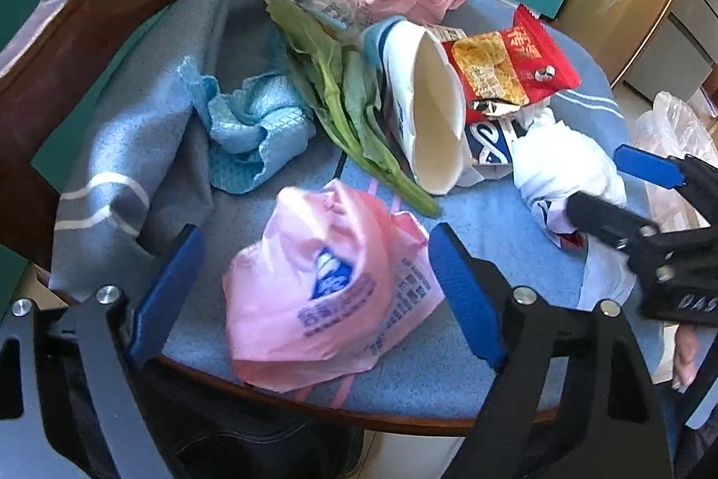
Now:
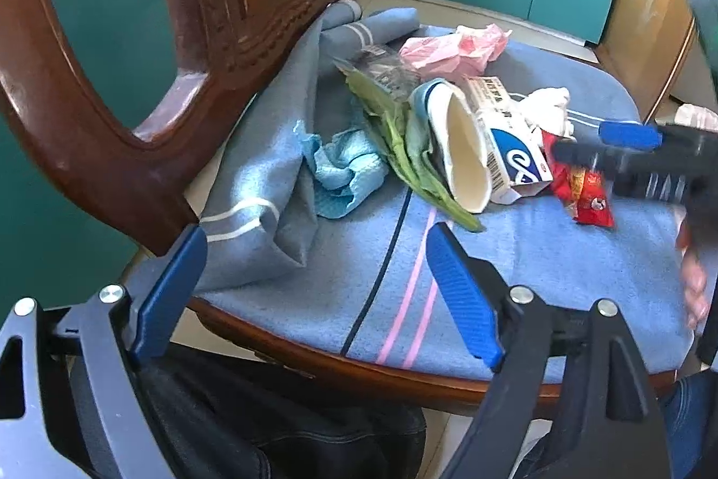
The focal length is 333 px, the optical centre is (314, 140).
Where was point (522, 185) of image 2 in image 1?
[487, 166]
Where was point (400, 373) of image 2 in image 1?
[329, 410]
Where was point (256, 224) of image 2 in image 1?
[106, 213]
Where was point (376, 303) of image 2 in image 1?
hidden
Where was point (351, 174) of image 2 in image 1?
[263, 134]
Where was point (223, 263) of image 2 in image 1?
[80, 260]
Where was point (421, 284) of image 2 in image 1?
hidden
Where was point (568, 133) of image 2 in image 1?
[545, 105]
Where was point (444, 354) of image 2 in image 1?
[386, 392]
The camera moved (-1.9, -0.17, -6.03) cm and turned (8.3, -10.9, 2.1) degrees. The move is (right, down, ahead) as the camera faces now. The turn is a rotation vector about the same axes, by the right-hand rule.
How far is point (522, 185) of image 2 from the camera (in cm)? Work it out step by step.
In image 1: (487, 166)
Lens distortion: too large to triangulate
Estimated depth ≈ 20.3 cm
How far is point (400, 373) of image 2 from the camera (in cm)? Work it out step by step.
In image 1: (329, 410)
Lens distortion: too large to triangulate
Estimated depth ≈ 14.3 cm
